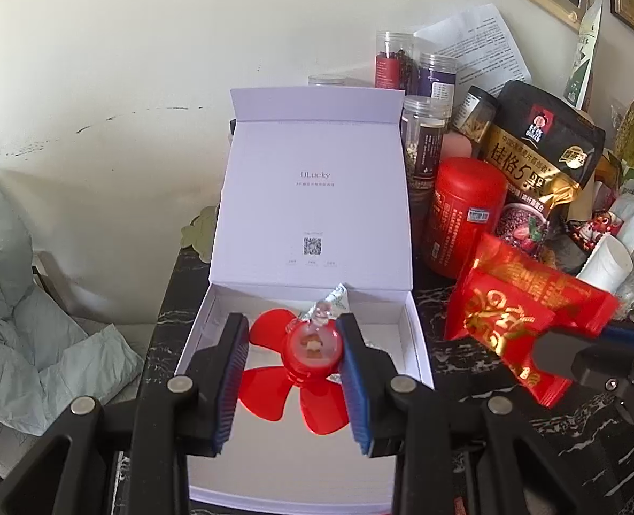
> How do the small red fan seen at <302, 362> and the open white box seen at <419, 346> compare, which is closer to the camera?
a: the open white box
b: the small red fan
b
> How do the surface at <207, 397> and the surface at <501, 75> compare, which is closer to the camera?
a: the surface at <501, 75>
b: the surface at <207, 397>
b
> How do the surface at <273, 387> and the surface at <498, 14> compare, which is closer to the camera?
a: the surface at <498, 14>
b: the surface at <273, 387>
b
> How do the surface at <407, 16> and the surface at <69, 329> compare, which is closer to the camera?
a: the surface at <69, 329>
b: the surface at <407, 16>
b
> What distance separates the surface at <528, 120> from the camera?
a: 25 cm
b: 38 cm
b
